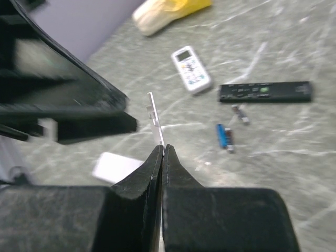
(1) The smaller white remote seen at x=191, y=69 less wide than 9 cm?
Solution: Yes
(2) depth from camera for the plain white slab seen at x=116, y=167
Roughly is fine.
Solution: About 39 cm
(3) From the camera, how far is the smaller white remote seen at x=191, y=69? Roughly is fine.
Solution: About 43 cm
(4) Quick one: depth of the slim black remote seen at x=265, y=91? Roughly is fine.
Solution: About 36 cm
